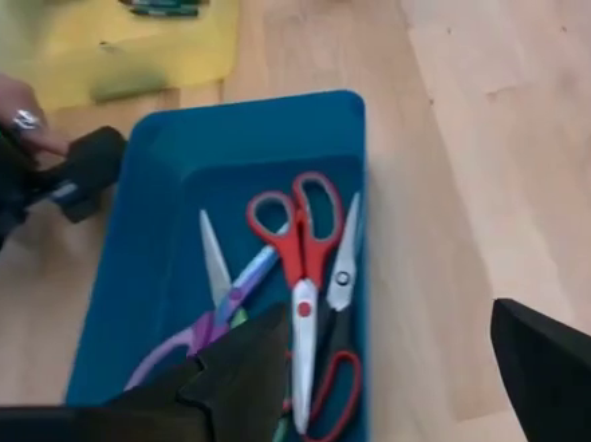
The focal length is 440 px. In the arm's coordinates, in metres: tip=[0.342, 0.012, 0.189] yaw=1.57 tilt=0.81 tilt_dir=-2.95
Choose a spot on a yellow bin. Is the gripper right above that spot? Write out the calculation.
Yellow bin: pixel (95, 54)
Spot straight below the gripper: (424, 392)
Offset right in the picture ~ -0.273 m
Offset up in the picture ~ 0.294 m
Picture right, in the arm's axes = (cos(yaw), sin(yaw)) = (cos(1.57), sin(1.57)) = (0.001, 1.000)
Picture up, in the arm's axes = (-sin(yaw), cos(yaw)) = (-1.000, 0.001)
Move = offset right * picture right + offset up * picture up = -0.273 * (0.001, 1.000) + 0.294 * (-1.000, 0.001) = (-0.294, -0.273) m
Target = tip + move = (0.342, 0.012) + (-0.294, -0.273) = (0.048, -0.261) m
Length of the move = sqrt((-0.294)**2 + (-0.273)**2) = 0.401 m
Lined up (within 0.02 m)? 0.401 >= 0.02, so no
